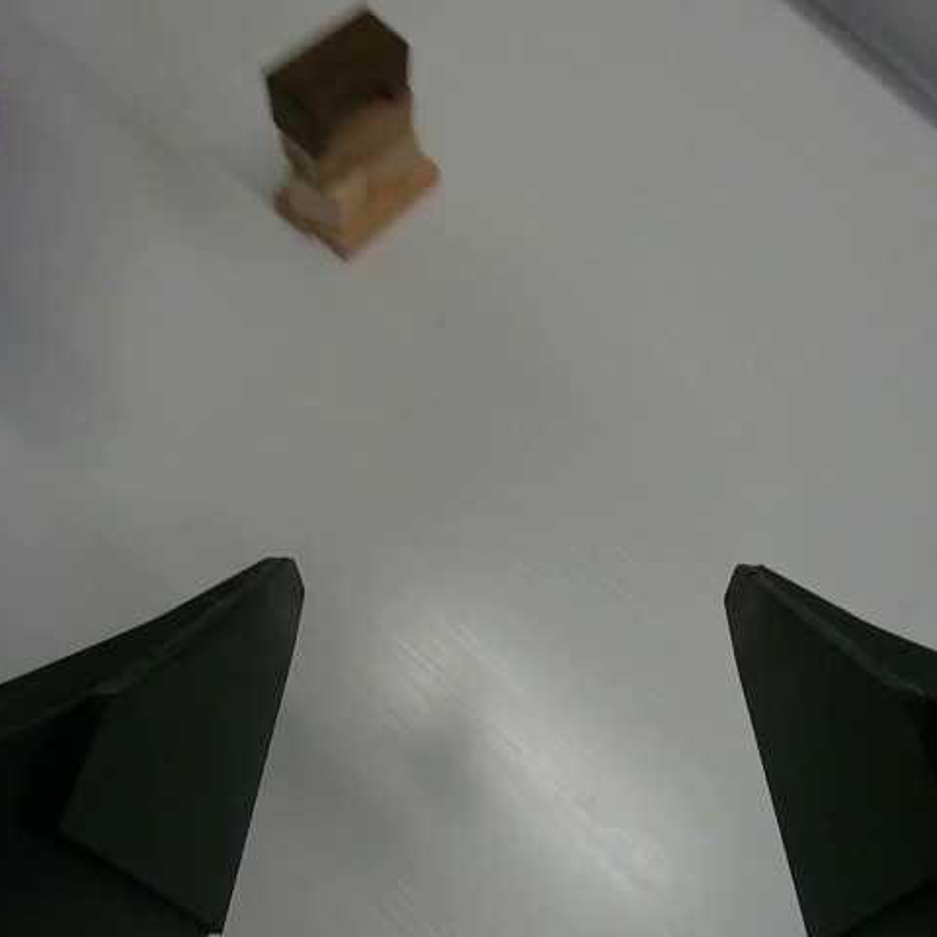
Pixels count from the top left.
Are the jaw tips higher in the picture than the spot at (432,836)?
Yes

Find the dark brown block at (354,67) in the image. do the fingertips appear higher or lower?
Lower

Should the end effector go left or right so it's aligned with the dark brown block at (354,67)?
Left

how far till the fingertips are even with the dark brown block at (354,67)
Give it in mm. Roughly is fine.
267 mm

